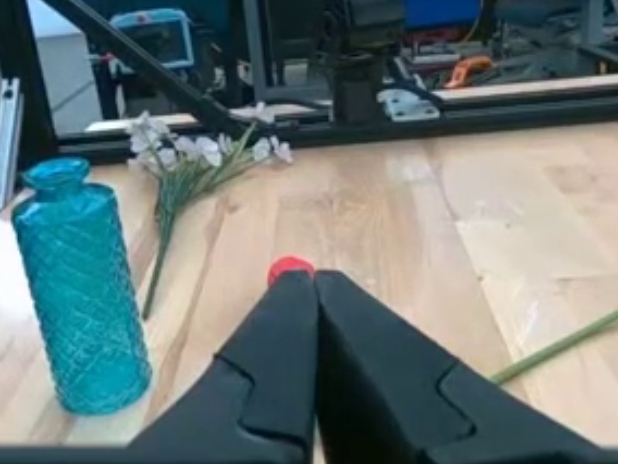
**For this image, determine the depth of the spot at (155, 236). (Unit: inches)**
22.7 in

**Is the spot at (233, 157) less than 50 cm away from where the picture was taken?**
no

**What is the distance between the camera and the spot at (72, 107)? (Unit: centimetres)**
371.3 cm

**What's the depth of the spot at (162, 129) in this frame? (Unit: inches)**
28.8 in

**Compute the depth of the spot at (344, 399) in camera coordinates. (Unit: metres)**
0.082 m

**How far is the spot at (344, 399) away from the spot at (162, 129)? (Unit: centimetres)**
68.1 cm

